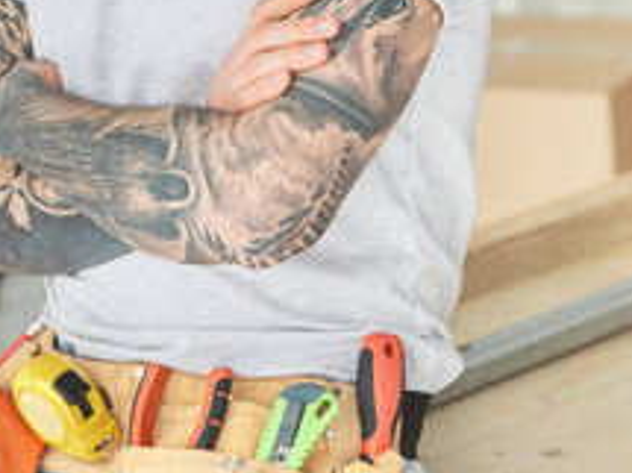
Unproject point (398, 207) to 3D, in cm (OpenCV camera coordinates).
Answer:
(7, -2, 186)

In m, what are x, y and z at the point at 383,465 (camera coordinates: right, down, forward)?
(0.05, 0.18, 1.75)

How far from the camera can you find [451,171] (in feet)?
6.23

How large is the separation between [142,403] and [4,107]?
0.28m

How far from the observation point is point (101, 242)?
6.23 feet

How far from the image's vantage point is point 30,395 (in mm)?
1870

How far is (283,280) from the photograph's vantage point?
1.85 meters

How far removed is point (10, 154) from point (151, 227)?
0.19 m

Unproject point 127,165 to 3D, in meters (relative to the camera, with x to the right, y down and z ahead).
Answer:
(-0.15, -0.06, 1.79)

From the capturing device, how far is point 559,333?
2.23 meters

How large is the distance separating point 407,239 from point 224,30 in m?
0.23

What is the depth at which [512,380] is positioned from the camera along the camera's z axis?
2.18 metres

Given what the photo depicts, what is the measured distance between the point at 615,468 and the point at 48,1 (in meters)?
0.64

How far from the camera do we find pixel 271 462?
1.75 meters

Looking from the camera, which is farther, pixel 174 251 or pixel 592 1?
pixel 592 1

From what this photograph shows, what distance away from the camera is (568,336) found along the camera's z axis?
2231mm

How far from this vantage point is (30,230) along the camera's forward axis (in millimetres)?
1920

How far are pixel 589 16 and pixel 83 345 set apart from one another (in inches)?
108

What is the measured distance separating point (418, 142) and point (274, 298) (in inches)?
6.9
